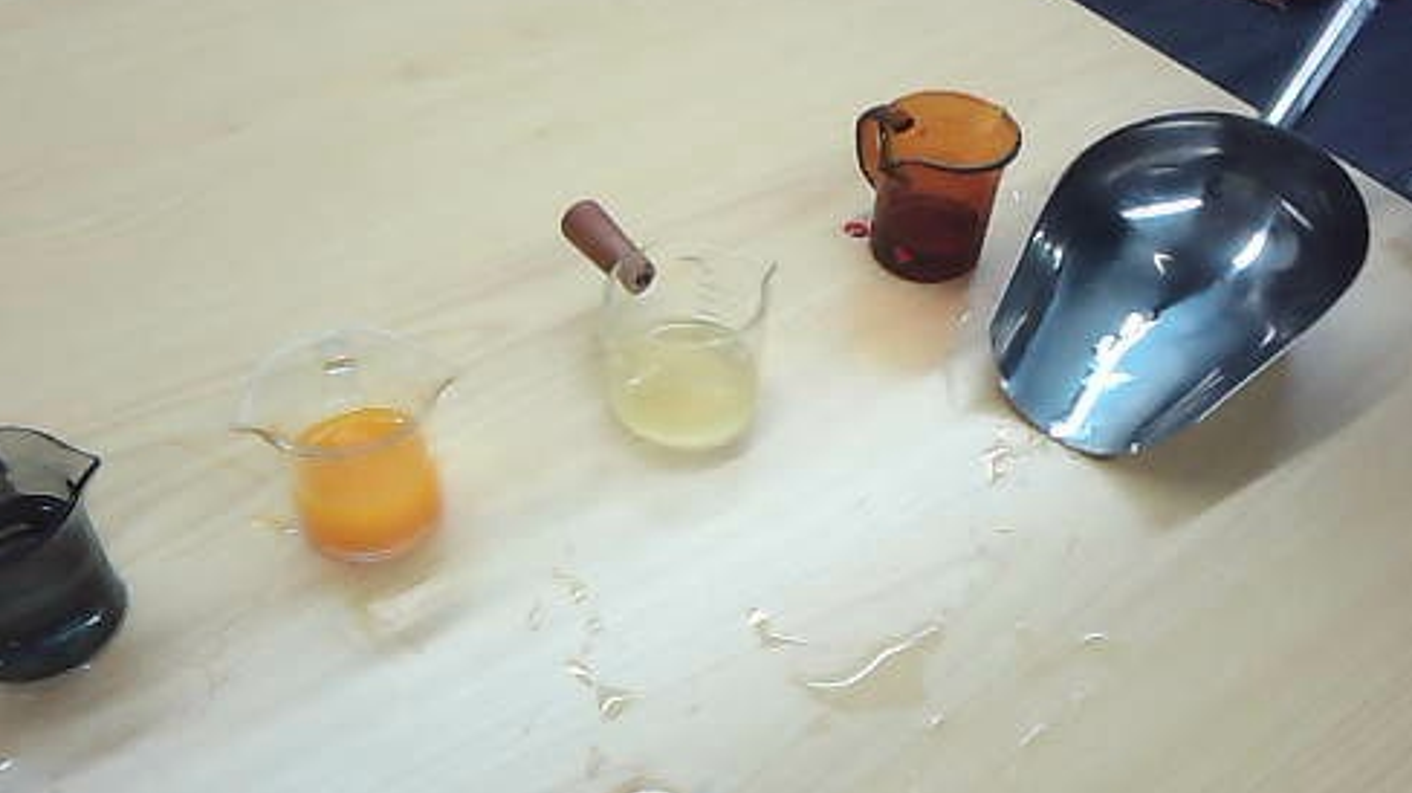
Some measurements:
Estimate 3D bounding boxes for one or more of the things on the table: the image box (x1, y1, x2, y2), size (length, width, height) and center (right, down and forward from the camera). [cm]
glass cup with orange liquid: [237, 327, 451, 561], [6.3, 6.1, 5.3], [-11.7, 1.9, 45.4] cm
clear glass container: [599, 246, 775, 451], [6.7, 6.2, 4.4], [-0.9, -1.8, 50.2] cm

